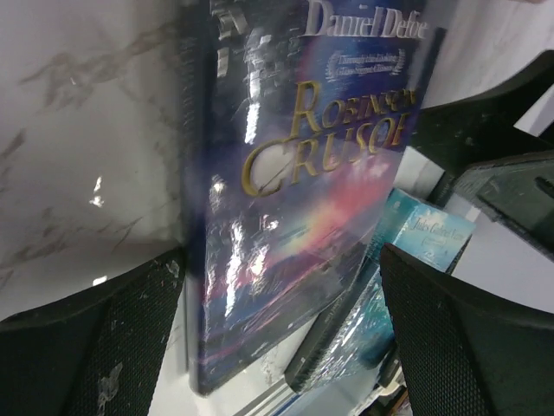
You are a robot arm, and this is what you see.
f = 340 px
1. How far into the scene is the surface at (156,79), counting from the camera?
~0.104 m.
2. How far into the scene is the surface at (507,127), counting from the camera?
~0.231 m.
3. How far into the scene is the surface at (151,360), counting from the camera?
~0.113 m.
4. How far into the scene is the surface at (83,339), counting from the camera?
~0.075 m.
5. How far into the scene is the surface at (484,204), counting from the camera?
~0.166 m.
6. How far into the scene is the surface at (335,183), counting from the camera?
~0.172 m.
